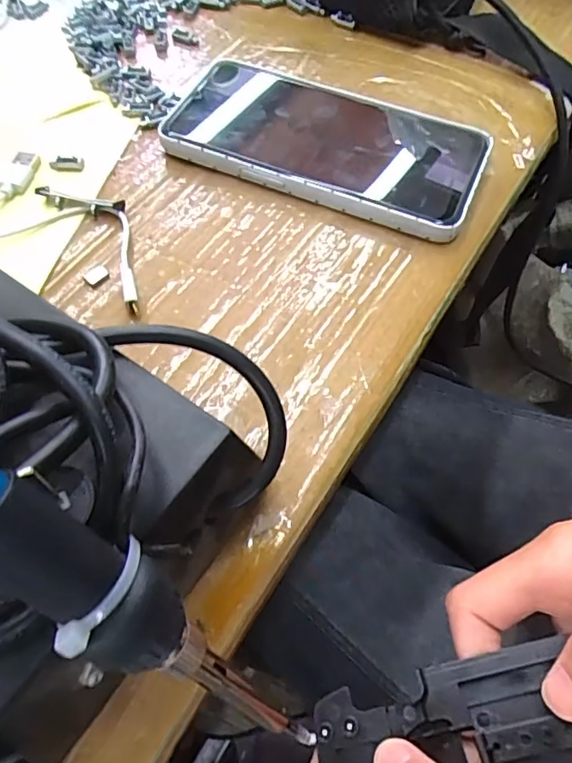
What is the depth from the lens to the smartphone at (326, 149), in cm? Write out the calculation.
Opposite edges: (179, 101), (473, 200)
True size across the view ≈ 16.5 cm
Size in pixels = √((473 − 179)² + (200 − 101)²) = 310 px
Focal length ≈ 530 px
Depth = focal length × true size / size in pixels = 530 × 16.5 / 310 = 28.2 cm
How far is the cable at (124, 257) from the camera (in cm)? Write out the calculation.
Opposite edges: (37, 187), (137, 315)
True size across the view ≈ 7.8 cm
Size in pixels = √((137 − 37)² + (315 − 187)²) = 162 px
Depth = focal length × true size / size in pixels = 530 × 7.8 / 162 = 25.5 cm
